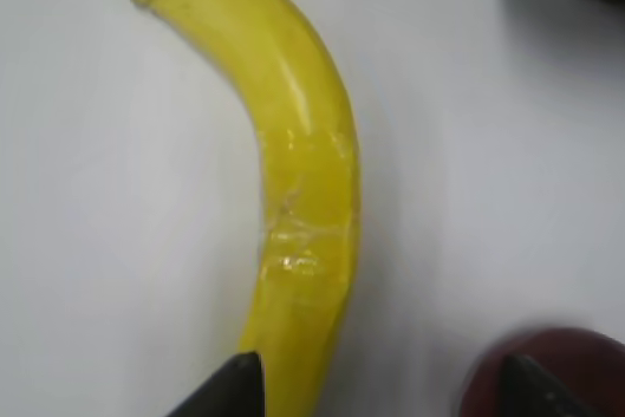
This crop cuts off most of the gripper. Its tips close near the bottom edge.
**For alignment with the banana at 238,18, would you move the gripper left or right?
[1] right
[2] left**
2

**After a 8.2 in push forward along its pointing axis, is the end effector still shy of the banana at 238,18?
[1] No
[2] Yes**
1

